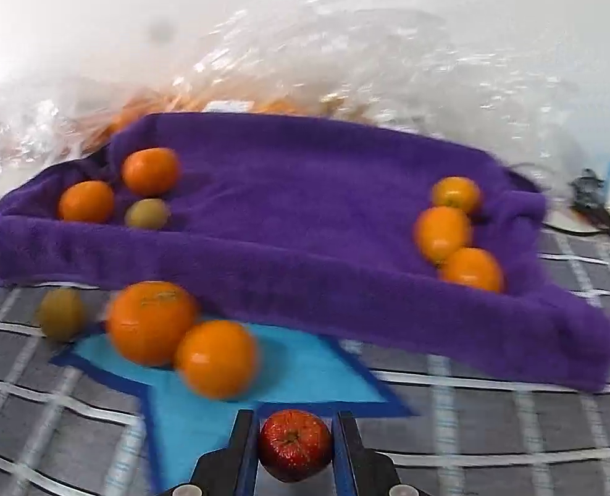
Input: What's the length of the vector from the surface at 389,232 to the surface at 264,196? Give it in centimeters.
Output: 9.3 cm
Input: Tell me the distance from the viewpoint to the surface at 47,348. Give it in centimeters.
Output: 16.2 cm
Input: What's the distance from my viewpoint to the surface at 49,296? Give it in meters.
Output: 0.165 m
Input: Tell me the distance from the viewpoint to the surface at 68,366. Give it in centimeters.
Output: 15.4 cm
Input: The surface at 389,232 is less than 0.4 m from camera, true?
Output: Yes
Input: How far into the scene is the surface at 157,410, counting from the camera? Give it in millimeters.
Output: 140 mm
